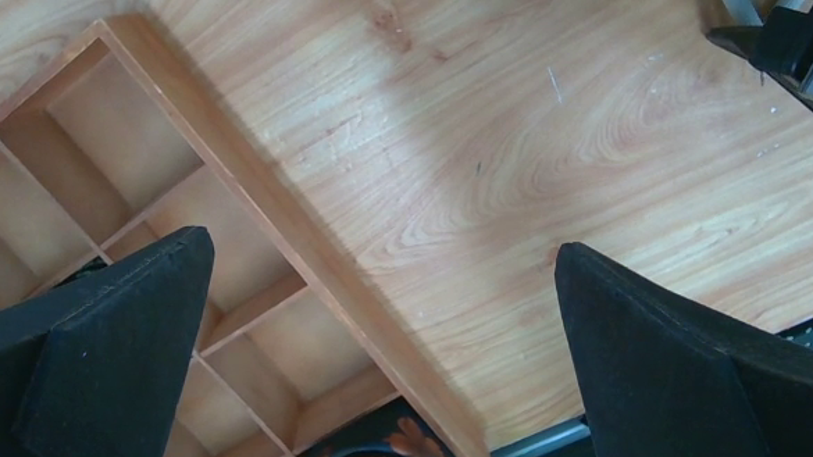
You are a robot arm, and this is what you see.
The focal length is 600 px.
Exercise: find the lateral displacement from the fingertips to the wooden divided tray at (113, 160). left by 16.4 centimeters
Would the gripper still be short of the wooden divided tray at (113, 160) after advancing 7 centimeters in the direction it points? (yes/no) yes
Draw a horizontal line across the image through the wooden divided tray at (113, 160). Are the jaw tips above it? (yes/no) no
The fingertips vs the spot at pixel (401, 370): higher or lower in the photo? higher
